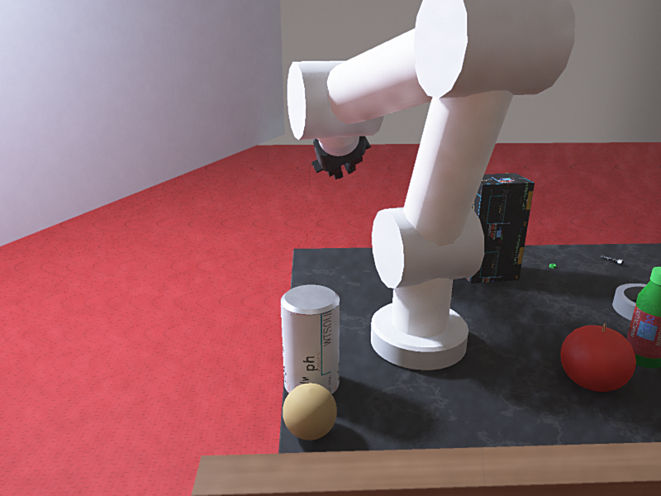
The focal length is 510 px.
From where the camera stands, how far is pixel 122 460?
4.364 ft

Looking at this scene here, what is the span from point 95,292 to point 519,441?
6.774 ft

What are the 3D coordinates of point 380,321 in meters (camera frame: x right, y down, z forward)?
(0.068, 0.100, 0.687)

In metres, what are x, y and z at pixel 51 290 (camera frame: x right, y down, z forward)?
(-1.215, 0.185, 2.216)

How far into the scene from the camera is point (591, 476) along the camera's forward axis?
20.3 cm

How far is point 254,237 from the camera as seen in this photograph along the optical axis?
9.169 feet

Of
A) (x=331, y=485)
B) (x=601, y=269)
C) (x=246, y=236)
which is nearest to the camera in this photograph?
(x=331, y=485)

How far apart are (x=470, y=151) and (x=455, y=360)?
27.9cm

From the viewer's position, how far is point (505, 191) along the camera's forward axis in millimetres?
814

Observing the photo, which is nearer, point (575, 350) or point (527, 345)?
point (575, 350)

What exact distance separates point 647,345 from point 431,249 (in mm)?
310

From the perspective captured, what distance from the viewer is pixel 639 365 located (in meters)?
0.65

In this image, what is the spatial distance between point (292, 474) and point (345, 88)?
485 mm

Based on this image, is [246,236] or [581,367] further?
[246,236]

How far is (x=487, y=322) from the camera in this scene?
753 mm

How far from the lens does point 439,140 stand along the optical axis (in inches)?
20.21

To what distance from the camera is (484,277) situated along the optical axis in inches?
34.25
